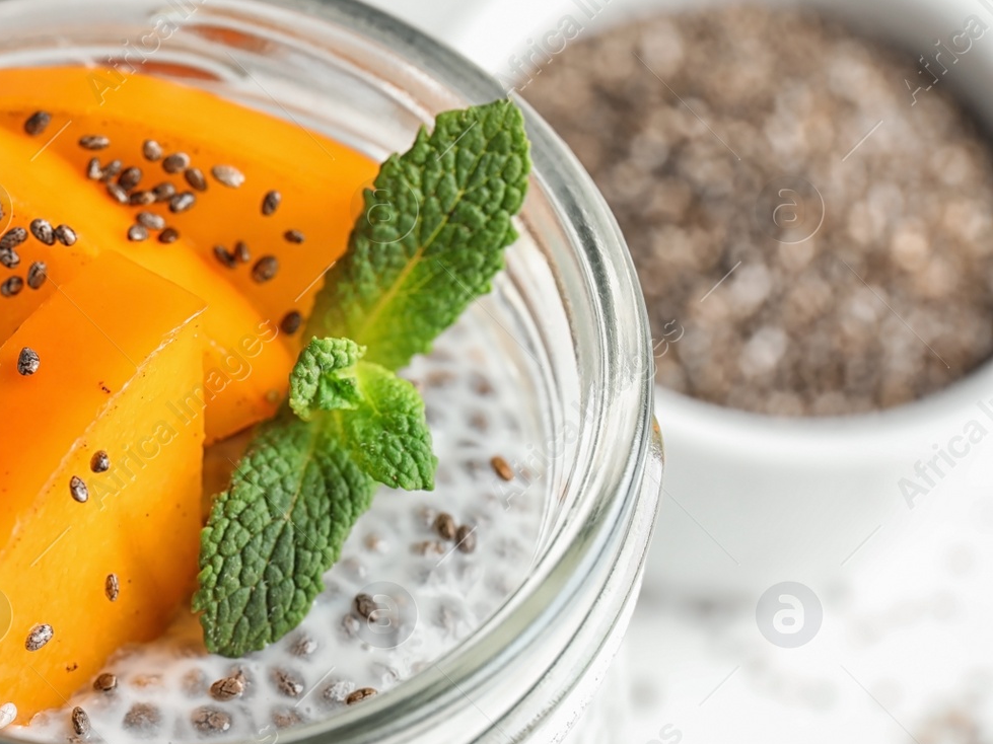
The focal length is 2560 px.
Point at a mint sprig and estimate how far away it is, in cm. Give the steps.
Position in the image: (359, 378)
Opposite edges: (222, 651), (500, 101)
Span in the image = √((500 - 222)² + (651 - 101)²) = 616 px
Real span ≈ 4.3 cm
Distance = focal length · real span / span in the image = 2560 · 4.3 / 616 = 17.9 cm
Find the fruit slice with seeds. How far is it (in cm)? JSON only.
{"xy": [43, 508], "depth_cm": 16.3}
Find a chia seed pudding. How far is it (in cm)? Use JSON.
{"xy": [173, 674], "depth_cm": 17.6}
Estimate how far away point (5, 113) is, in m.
0.180
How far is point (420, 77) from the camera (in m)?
0.187
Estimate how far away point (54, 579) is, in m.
0.168
